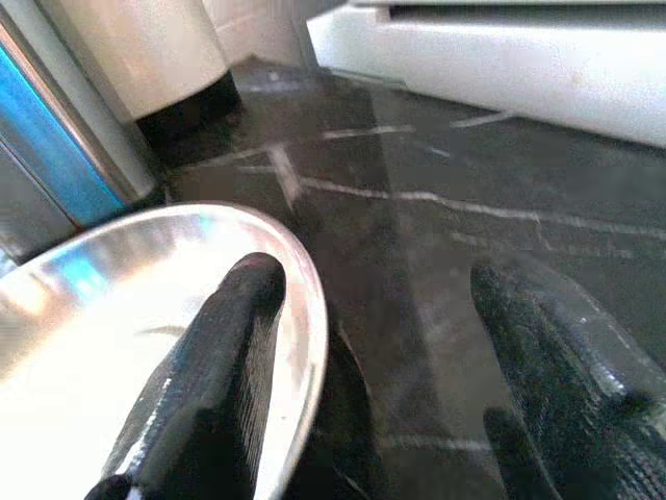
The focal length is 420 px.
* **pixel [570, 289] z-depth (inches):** 3
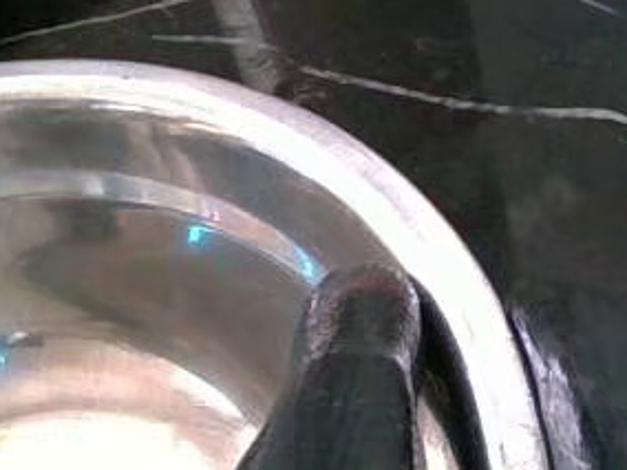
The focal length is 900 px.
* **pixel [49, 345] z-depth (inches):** 6
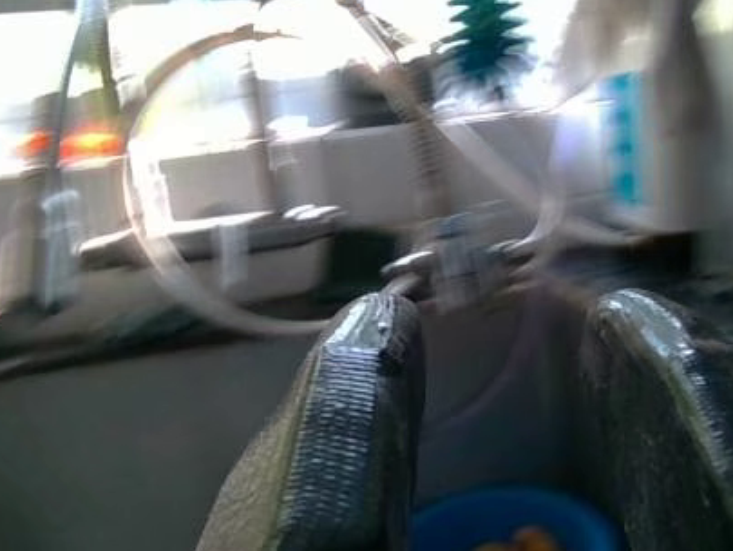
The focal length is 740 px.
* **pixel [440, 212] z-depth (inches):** 16
